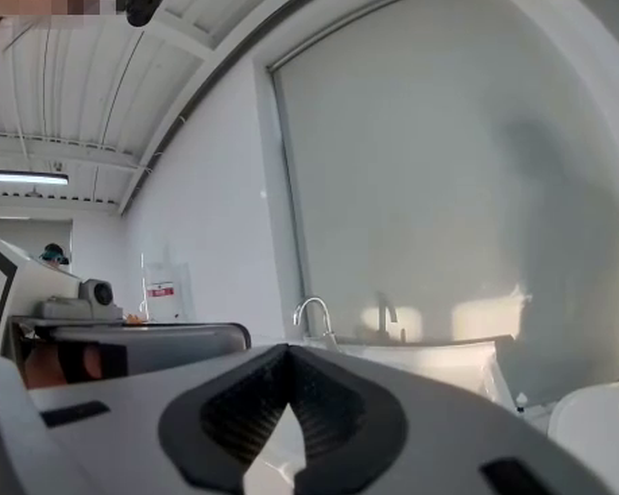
If you stretched a string from the tap located at (325, 312) straight to the spot at (142, 217), how long would it be? Reply in plain English. 279.5cm
Can you see whether the tap located at (325, 312) or the spot at (370, 228) is farther from the camera? Reply in plain English. The more distant is the spot at (370, 228).
Who is nearer to the camera, the spot at (254, 309) or the spot at (386, 248)? Reply in plain English. The spot at (386, 248) is closer.
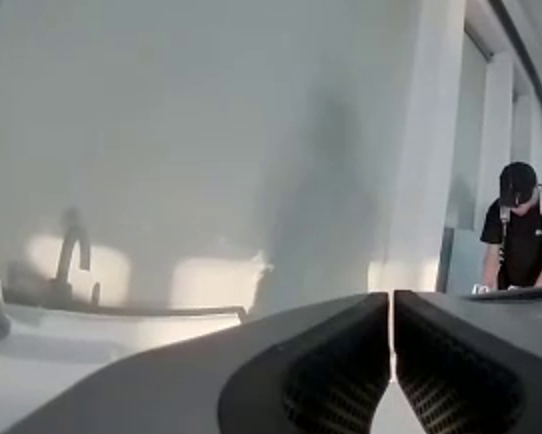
If you stretched a string from the spot at (151, 123) straight to the spot at (465, 133), how long would it be? Reply in plain English. 172.1cm
Can you see whether the spot at (315, 165) or the spot at (151, 123) is farther from the camera? Reply in plain English. The more distant is the spot at (315, 165).
Who is nearer to the camera, the spot at (271, 27) or the spot at (465, 133)? Reply in plain English. The spot at (271, 27) is closer.
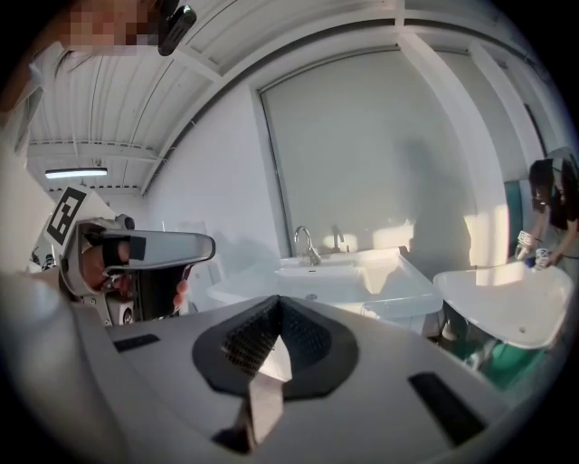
If you stretched a string from the spot at (204, 294) straight to the sink located at (336, 276), how long would it be? Reply in plain English. 133.2cm
Can you see whether the spot at (204, 294) or the spot at (183, 179) is farther from the camera? Reply in plain English. The more distant is the spot at (183, 179).
Who is nearer to the camera, the sink located at (336, 276) or the spot at (313, 123)? Reply in plain English. The sink located at (336, 276) is closer.
